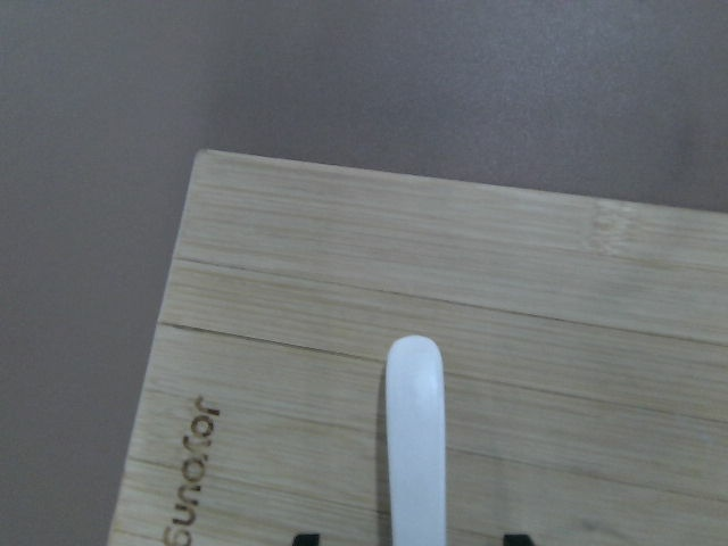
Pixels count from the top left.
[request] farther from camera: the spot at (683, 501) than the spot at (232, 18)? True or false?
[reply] False.
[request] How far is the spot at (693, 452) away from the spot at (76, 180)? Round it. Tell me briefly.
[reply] Just about 24 cm.
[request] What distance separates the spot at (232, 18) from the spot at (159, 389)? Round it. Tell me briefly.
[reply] I get 15 cm.
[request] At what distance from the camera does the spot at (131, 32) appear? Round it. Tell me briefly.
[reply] About 22 cm.
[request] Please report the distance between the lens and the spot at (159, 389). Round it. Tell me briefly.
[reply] It's roughly 18 cm from the lens.
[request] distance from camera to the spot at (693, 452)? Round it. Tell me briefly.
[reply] Roughly 16 cm.
